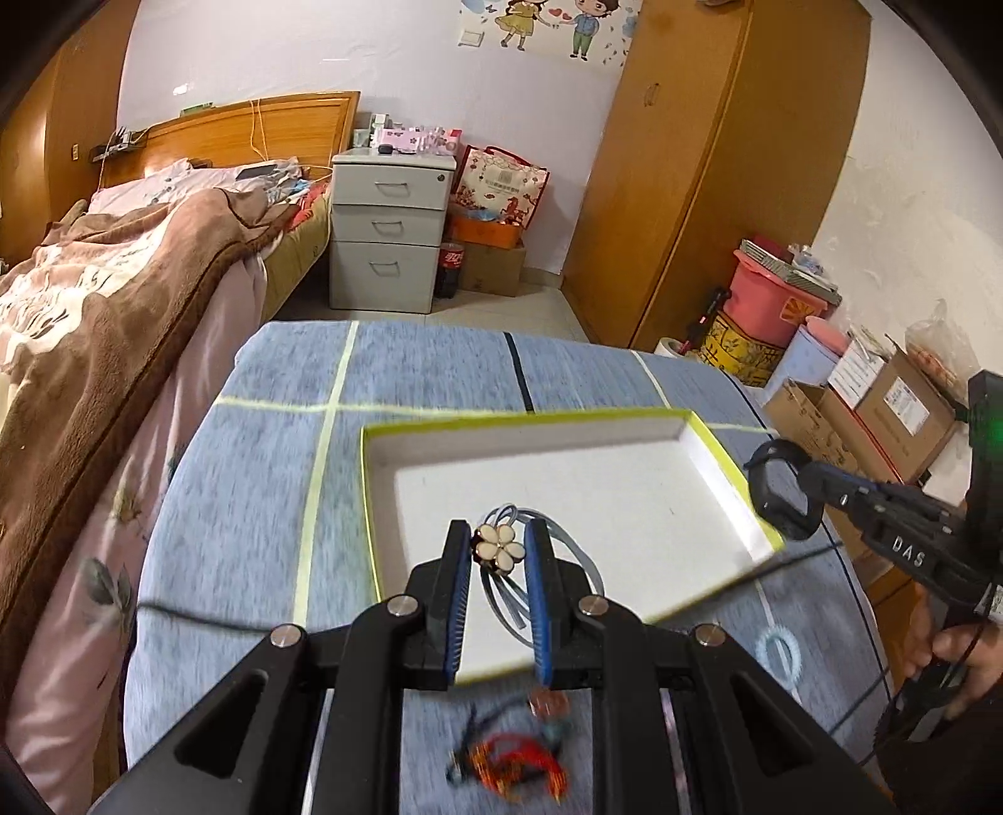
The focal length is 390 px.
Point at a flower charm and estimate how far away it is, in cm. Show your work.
Position in the image: (496, 547)
Edge pixels: (477, 528), (515, 564)
Span in pixels = sqrt((515 - 477)^2 + (564 - 528)^2) = 52 px
Physical span ≈ 1.7 cm
Distance = focal length * physical span / span in pixels = 390 * 1.7 / 52 = 12.8 cm
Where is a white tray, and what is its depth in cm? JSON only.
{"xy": [645, 488], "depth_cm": 28.0}
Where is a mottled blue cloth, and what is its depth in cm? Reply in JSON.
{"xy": [266, 482], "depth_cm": 21.3}
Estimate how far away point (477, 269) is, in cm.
150.9
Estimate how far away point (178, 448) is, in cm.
38.4
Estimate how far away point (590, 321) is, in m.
1.47
